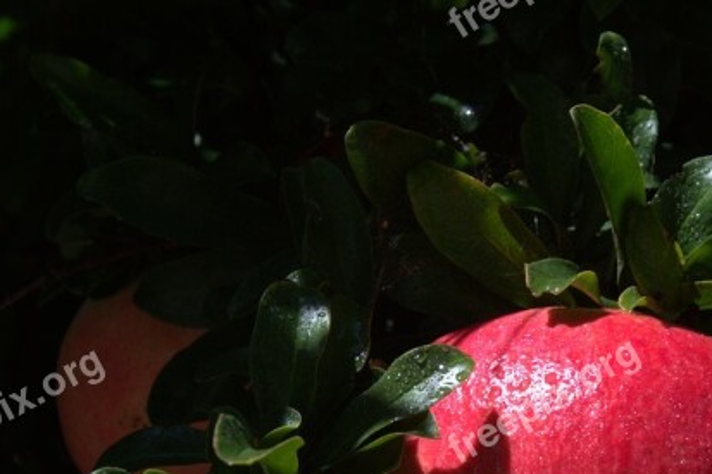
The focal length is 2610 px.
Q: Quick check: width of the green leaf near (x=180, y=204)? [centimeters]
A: 1.7 cm
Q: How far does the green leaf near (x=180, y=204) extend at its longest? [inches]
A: 1.8 in
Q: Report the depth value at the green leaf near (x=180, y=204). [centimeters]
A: 59.2 cm
